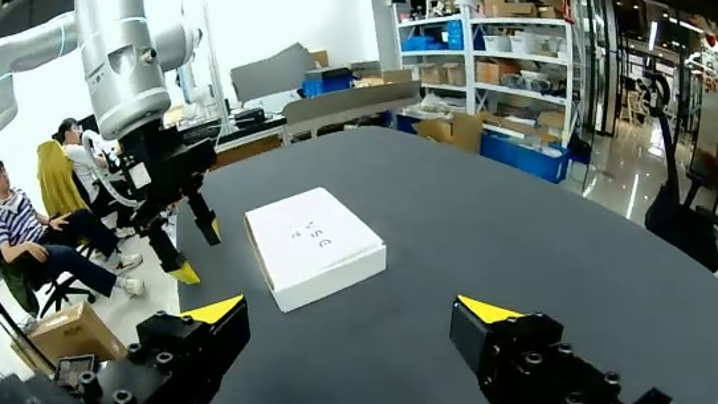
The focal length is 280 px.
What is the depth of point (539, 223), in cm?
37.3
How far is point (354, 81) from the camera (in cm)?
265.3
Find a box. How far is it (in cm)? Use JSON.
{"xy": [317, 241], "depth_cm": 33.6}
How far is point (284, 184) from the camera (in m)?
0.608
